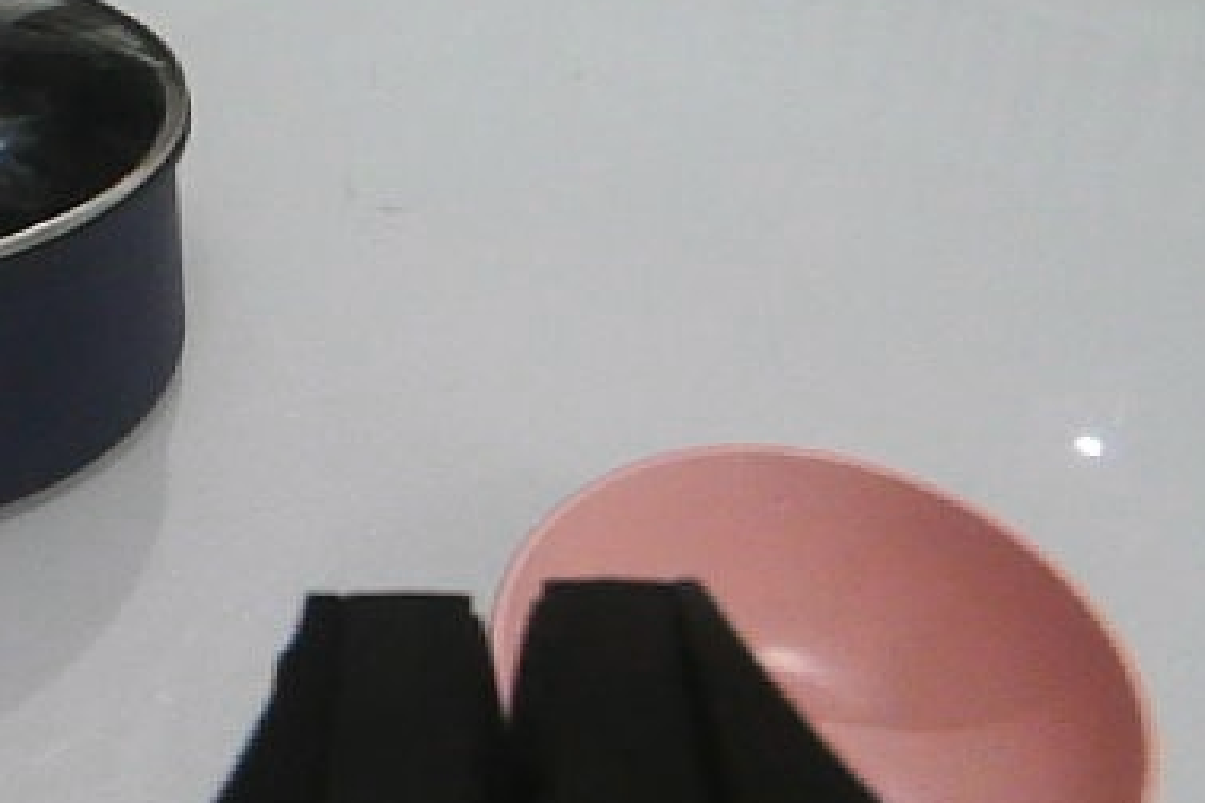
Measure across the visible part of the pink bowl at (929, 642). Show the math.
Real size ≈ 13.2 cm
Edge pixels: (553, 515), (1152, 783)
Apparent size = √((1152 − 553)² + (783 − 515)²) = 656 px
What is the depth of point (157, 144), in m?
0.424
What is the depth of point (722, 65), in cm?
68.3
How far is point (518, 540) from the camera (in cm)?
43.4
